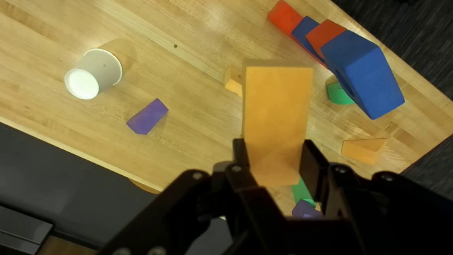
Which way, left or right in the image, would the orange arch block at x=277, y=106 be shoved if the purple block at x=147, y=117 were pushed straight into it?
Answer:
right
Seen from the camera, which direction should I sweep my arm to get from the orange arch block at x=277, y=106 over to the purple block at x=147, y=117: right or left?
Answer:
left
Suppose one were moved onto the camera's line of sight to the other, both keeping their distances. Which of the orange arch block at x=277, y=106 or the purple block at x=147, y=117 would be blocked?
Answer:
the purple block
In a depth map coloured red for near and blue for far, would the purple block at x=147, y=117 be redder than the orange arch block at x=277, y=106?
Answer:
no
